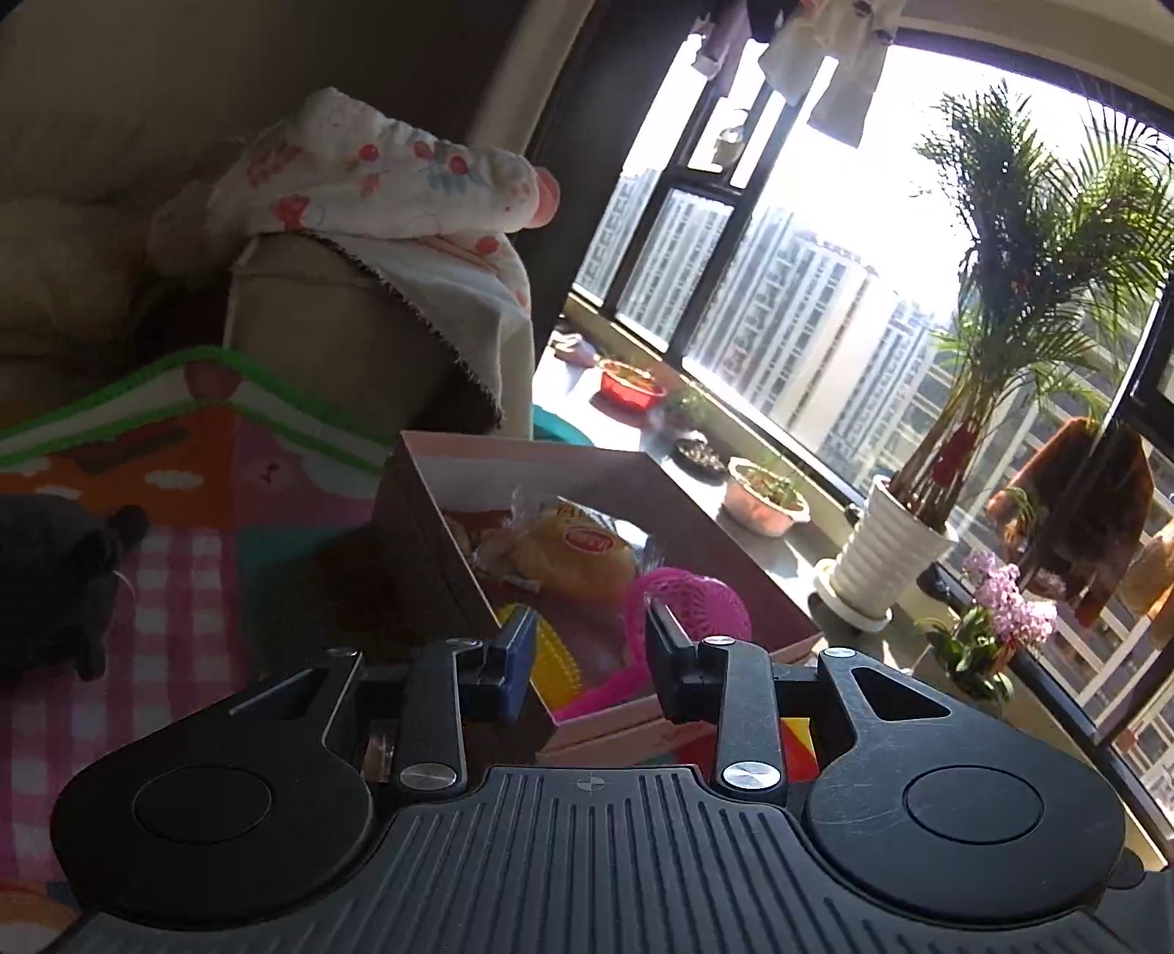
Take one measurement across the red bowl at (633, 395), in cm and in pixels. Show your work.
Physical size ≈ 28.3 cm
Edges: (602, 376), (660, 401)
Size in the image = √((660 − 602)² + (401 − 376)²) = 63 px
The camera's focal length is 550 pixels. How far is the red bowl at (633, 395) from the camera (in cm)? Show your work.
Distance from the camera = focal length × physical size / size in the image = 550 × 28.3 / 63 = 247.1 cm
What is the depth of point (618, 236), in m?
3.259
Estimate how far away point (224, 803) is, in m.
0.048
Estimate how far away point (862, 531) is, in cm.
153.7
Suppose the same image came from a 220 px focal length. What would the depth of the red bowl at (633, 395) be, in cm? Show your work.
Distance from the camera = focal length × physical size / size in the image = 220 × 28.3 / 63 = 98.8 cm
